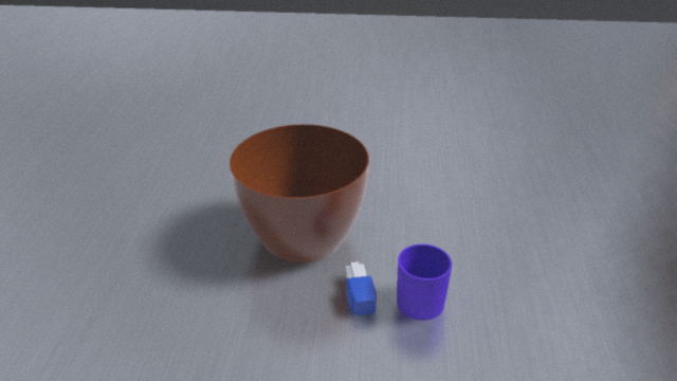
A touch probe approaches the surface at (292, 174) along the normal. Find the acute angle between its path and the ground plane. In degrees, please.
17°.
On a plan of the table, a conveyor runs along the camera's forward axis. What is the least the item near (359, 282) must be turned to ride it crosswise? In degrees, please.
81°.
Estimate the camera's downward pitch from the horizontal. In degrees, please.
35°.
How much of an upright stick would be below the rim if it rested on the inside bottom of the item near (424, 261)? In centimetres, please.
3.0 centimeters.
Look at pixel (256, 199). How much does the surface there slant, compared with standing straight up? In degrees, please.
2°.
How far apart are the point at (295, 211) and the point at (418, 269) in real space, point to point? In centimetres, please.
8.7 centimeters.
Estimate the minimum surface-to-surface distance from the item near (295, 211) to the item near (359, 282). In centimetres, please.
1.7 centimeters.
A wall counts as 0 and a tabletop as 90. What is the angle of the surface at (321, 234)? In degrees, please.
14°.
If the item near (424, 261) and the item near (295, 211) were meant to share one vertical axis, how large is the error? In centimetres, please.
10.1 centimeters.
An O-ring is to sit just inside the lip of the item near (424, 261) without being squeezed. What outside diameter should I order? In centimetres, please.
2.9 centimeters.
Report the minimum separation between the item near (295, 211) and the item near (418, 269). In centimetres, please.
4.2 centimeters.
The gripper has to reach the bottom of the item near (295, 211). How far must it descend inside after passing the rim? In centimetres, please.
6.4 centimeters.
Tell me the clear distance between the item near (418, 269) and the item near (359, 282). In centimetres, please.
1.3 centimeters.
